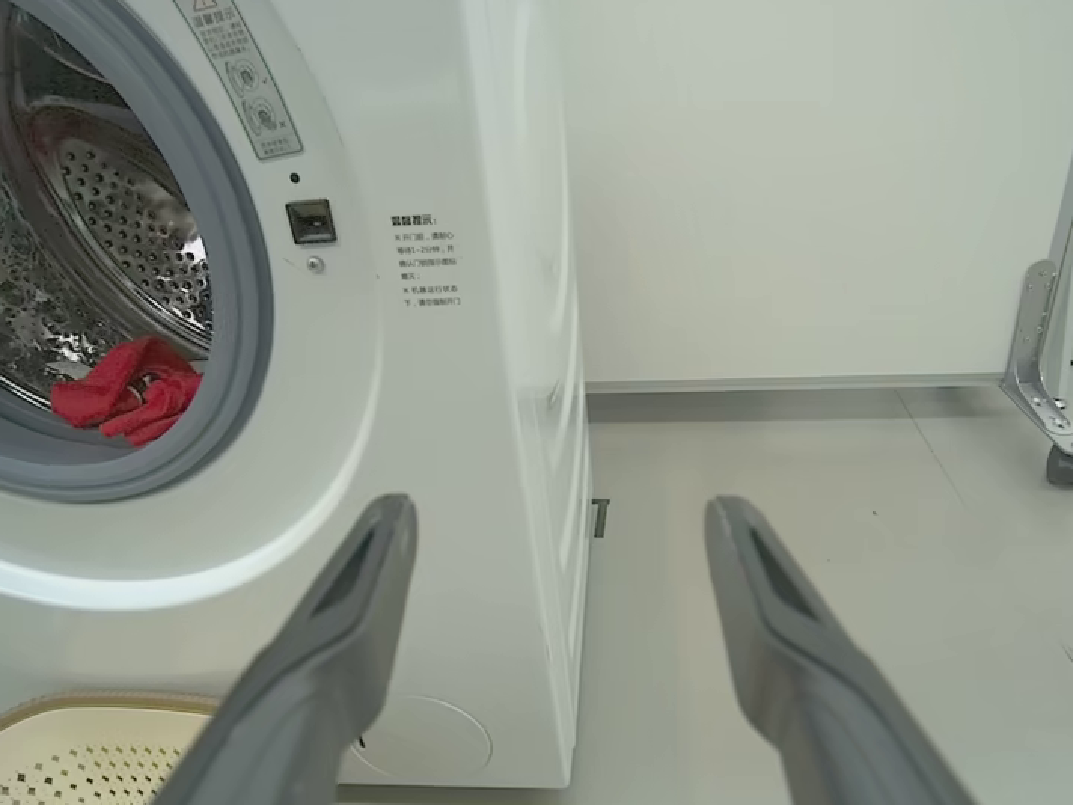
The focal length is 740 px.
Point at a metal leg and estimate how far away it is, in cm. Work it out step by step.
Pixel: (1024, 385)
Edge pixels: (1022, 291), (1064, 485)
Apparent span = √((1064 - 1022)² + (485 - 291)²) = 198 px
Actual span ≈ 23.6 cm
Distance from the camera = focal length · actual span / apparent span = 740 · 23.6 / 198 = 88.2 cm
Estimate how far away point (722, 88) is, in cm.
80.0
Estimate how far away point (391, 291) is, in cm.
35.4
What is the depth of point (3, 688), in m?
0.545
